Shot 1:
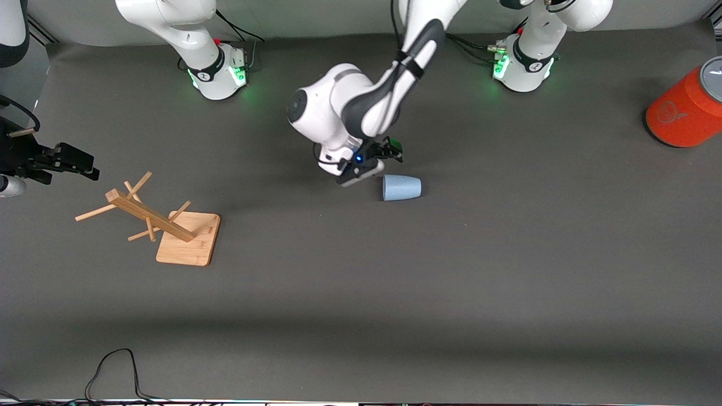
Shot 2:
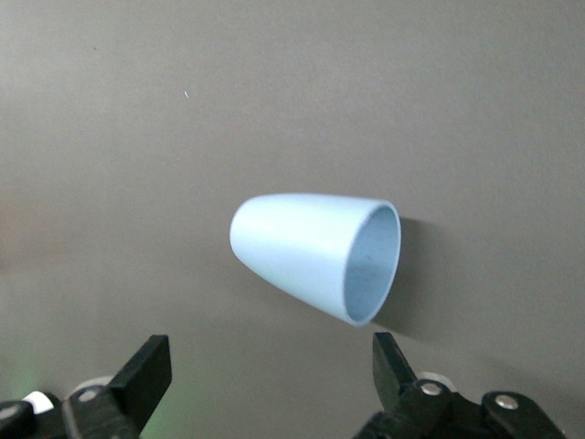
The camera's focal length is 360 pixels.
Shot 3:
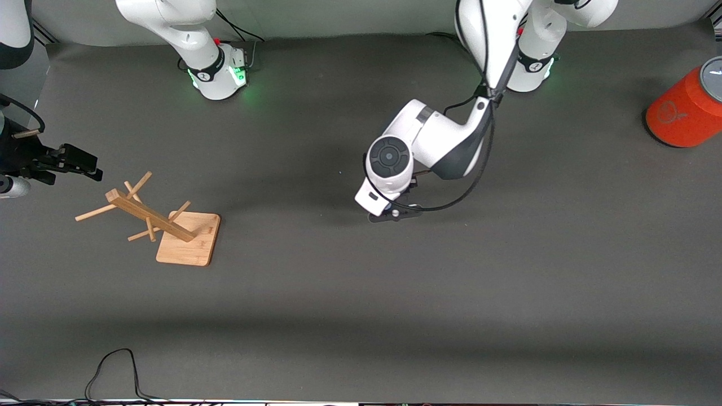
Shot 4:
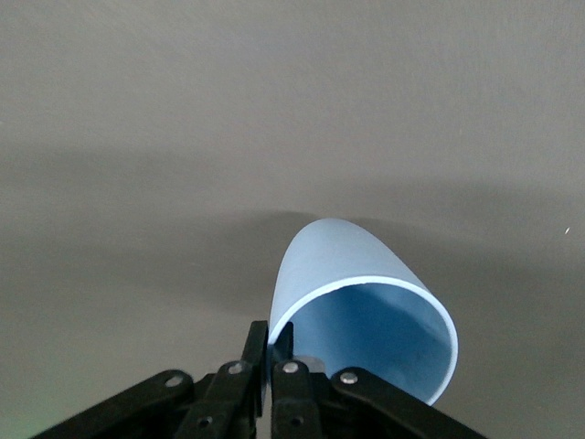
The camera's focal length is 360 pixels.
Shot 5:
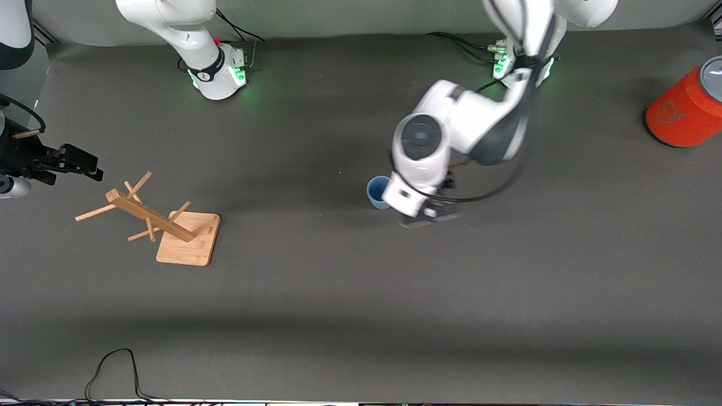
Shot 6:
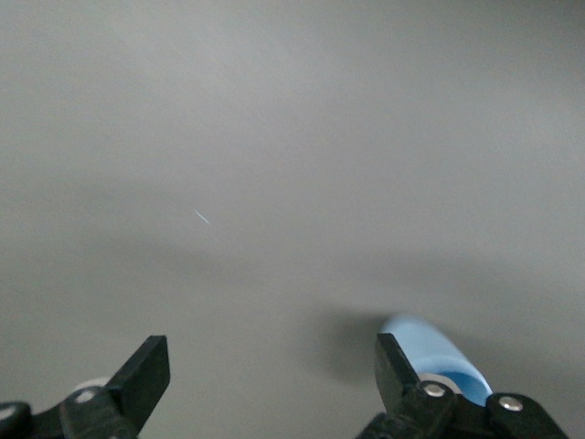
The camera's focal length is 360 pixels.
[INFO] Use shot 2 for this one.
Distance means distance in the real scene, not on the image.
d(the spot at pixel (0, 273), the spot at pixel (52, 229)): 231 millimeters.
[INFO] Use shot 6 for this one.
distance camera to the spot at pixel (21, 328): 449 millimeters.
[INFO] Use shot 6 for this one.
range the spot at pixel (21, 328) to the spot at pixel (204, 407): 256 millimeters.
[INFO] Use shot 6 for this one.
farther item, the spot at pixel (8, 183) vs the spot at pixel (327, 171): The spot at pixel (8, 183).
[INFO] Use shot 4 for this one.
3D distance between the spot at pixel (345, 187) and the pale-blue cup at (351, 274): 136 millimeters.
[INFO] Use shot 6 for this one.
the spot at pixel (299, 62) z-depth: 338 millimeters.
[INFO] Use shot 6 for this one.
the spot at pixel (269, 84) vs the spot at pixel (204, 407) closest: The spot at pixel (269, 84).
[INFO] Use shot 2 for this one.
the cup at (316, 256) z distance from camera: 202 millimeters.
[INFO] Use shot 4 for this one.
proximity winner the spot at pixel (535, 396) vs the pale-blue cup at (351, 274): The pale-blue cup at (351, 274).
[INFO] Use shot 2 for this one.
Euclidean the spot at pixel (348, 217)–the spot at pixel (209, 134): 199 millimeters.
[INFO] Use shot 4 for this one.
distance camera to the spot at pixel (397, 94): 239 millimeters.
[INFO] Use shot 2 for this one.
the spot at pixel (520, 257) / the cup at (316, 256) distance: 123 millimeters.
